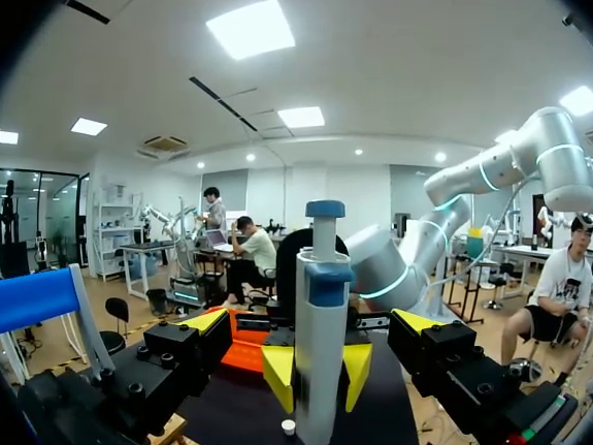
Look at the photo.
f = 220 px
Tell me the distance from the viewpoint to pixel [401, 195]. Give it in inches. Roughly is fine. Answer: About 193 inches.
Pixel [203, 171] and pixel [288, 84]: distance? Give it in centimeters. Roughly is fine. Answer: 459 centimeters or so.
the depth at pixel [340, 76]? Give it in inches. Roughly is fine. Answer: Roughly 76 inches from the viewpoint.
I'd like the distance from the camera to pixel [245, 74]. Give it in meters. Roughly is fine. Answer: I'd say 1.89 meters.
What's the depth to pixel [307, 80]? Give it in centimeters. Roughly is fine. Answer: About 203 centimeters from the camera.
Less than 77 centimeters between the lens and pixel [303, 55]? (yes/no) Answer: No
